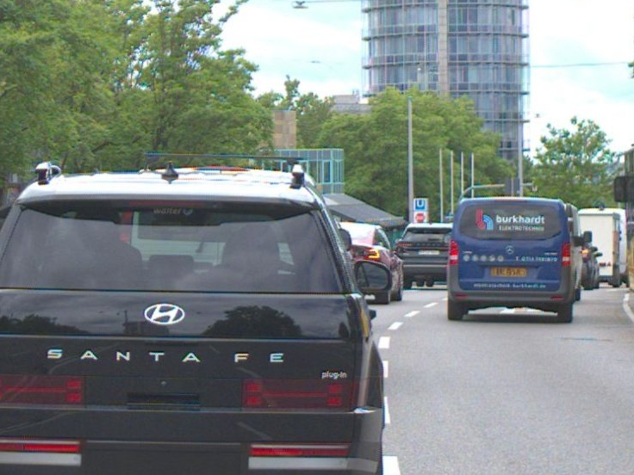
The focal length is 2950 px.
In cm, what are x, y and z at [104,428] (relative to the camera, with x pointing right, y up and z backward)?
(-84, -75, -1161)

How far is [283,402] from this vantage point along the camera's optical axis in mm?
11646

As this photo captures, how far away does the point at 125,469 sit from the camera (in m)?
11.7

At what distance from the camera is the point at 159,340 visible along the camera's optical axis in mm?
11562

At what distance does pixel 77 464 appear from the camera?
38.1 ft

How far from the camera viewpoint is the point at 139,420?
11594mm

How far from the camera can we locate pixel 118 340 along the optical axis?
11571mm

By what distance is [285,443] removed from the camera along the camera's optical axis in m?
11.6

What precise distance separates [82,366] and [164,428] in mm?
443

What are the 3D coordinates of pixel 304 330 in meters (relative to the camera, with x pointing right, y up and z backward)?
(-0.05, -0.37, -11.68)

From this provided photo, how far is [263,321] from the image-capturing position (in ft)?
38.0

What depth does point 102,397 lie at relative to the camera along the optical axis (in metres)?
11.7

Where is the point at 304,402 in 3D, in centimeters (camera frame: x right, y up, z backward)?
(-5, -65, -1169)
